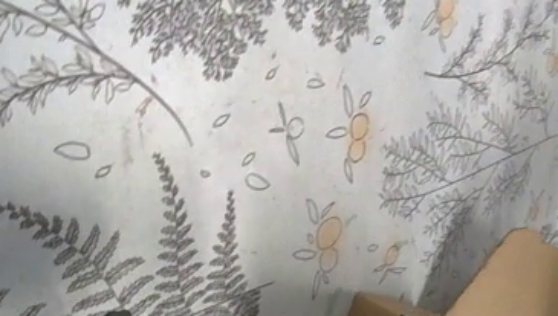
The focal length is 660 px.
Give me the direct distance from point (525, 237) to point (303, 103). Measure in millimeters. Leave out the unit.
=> 132
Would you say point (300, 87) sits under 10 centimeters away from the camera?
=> no
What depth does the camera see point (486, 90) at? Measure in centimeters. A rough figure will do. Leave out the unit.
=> 28
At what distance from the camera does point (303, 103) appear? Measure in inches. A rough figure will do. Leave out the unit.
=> 8
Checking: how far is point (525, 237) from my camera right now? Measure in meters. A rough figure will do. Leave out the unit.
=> 0.27
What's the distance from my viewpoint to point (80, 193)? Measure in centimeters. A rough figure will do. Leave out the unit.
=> 15
